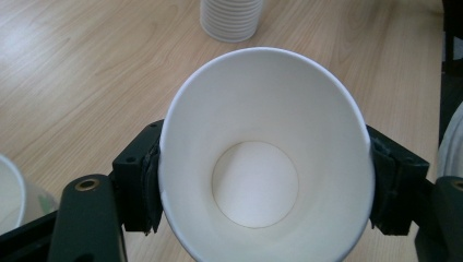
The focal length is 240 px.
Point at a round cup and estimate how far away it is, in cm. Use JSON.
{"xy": [268, 173], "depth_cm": 13.2}
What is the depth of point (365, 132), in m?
0.079
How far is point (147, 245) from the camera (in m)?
0.175
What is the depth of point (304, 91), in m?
0.092
